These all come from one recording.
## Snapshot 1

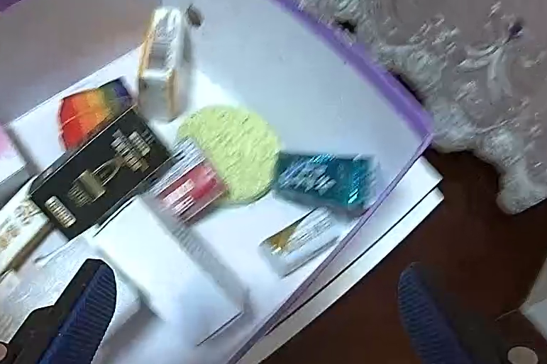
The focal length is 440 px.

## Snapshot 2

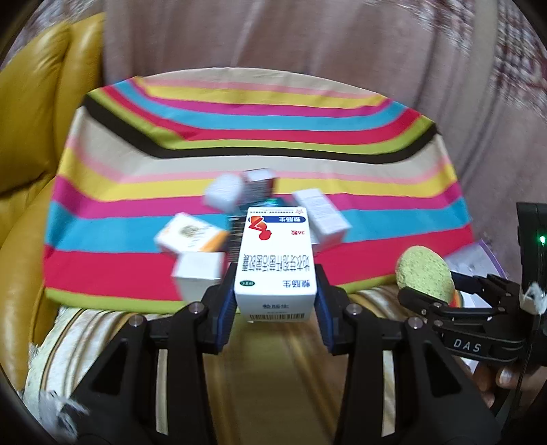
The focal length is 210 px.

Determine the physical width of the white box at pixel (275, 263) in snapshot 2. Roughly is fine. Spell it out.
Four centimetres

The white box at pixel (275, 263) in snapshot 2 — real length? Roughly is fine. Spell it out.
Seven centimetres

